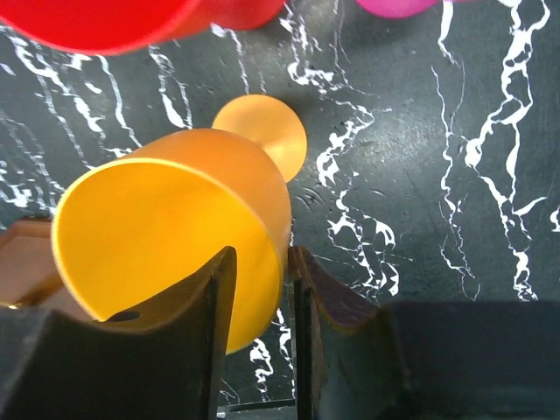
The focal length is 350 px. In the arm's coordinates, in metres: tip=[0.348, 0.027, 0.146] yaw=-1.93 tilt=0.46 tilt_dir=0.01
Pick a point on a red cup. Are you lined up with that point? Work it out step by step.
Red cup: at (84, 26)
Going straight down, the gripper lands at: (295, 162)
Gap right in the image ≈ -0.049 m
Gap up in the image ≈ 0.084 m
Image right, in the arm's axes = (cos(yaw), sin(yaw)) = (cos(-1.93), sin(-1.93)) = (-0.352, -0.936)
Image up, in the arm's axes = (-sin(yaw), cos(yaw)) = (0.936, -0.352)
Move = gap right × image right + gap up × image up = -0.049 × (-0.352, -0.936) + 0.084 × (0.936, -0.352) = (0.096, 0.016) m
Goal = tip + move = (0.348, 0.027) + (0.096, 0.016) = (0.444, 0.043) m
Distance to move = √(0.096² + 0.016²) = 0.097 m
Lined up (within 0.02 m)? 0.097 ≥ 0.02, so no
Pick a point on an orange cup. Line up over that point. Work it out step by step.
Orange cup: at (143, 219)
Going straight down, the gripper lands at: (295, 162)
Gap right in the image ≈ -0.057 m
Gap up in the image ≈ 0.007 m (as if seen from straight overhead; perspective puts the point's pixel below the landing spot)
Image right, in the arm's axes = (cos(yaw), sin(yaw)) = (cos(-1.93), sin(-1.93)) = (-0.352, -0.936)
Image up, in the arm's axes = (-sin(yaw), cos(yaw)) = (0.936, -0.352)
Move = gap right × image right + gap up × image up = -0.057 × (-0.352, -0.936) + 0.007 × (0.936, -0.352) = (0.027, 0.051) m
Goal = tip + move = (0.348, 0.027) + (0.027, 0.051) = (0.375, 0.078) m
Distance to move = √(0.027² + 0.051²) = 0.058 m
Lined up before moving (within 0.02 m)? 0.058 ≥ 0.02, so no
